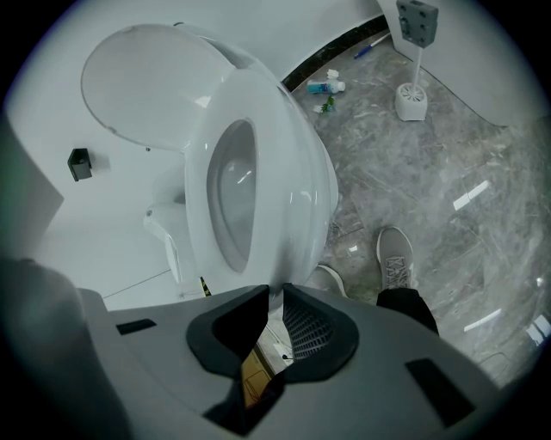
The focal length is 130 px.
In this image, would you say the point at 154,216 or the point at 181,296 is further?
the point at 181,296

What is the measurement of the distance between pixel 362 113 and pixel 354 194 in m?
0.325

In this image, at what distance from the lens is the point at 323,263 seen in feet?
1.709

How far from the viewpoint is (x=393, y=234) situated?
1.073 ft

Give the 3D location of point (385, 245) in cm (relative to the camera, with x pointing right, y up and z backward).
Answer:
(35.8, -7.9, -34.8)

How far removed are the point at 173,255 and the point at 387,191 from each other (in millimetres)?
1197

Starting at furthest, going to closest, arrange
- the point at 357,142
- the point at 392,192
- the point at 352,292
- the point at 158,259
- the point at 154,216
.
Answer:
1. the point at 158,259
2. the point at 154,216
3. the point at 352,292
4. the point at 357,142
5. the point at 392,192

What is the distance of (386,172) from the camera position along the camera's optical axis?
33.6 cm

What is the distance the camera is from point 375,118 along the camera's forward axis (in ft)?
1.065

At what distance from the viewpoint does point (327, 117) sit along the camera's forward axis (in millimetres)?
440

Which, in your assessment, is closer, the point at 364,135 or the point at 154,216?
the point at 364,135

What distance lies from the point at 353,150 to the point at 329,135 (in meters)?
0.124

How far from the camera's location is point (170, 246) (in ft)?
2.459

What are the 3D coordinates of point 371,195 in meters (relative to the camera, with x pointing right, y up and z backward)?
(0.327, 0.088, -0.381)

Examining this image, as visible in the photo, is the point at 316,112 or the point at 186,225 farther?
the point at 186,225

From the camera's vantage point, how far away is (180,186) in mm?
937

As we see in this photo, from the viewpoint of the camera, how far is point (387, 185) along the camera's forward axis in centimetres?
34.1

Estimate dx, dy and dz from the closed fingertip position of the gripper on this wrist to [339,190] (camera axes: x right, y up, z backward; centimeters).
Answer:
(24.8, 17.0, -34.8)

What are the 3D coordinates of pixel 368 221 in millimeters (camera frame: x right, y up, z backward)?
(323, 0, -395)

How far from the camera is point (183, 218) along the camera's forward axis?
83.9cm

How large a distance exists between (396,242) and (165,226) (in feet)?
3.946

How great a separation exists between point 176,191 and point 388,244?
1.411m

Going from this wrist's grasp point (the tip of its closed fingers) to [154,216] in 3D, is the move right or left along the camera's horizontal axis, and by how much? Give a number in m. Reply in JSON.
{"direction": "left", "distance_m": 0.827}

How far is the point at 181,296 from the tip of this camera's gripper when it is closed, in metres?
1.749

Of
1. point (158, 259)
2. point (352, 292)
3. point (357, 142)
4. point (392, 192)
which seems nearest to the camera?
point (392, 192)

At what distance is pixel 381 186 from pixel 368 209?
0.293ft

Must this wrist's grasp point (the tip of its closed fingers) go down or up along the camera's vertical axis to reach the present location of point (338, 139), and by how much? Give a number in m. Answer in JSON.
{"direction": "up", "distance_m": 0.372}
